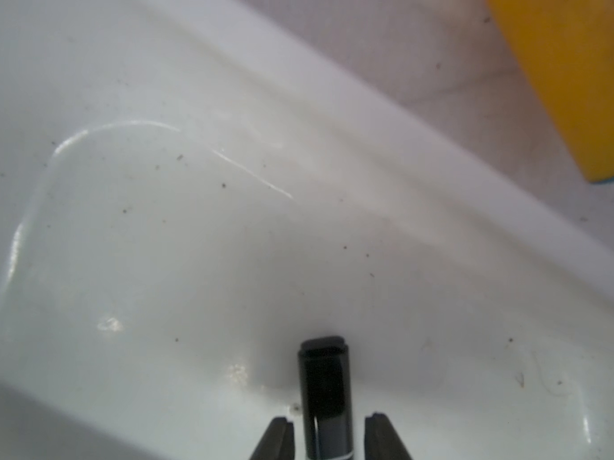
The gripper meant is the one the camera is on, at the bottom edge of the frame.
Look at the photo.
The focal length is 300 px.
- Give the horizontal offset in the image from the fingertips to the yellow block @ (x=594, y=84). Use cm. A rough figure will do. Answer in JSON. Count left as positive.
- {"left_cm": -6}
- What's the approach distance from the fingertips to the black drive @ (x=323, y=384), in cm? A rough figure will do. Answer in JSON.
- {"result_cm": 1}
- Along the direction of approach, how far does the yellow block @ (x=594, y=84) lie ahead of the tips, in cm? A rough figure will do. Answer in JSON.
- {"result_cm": 2}
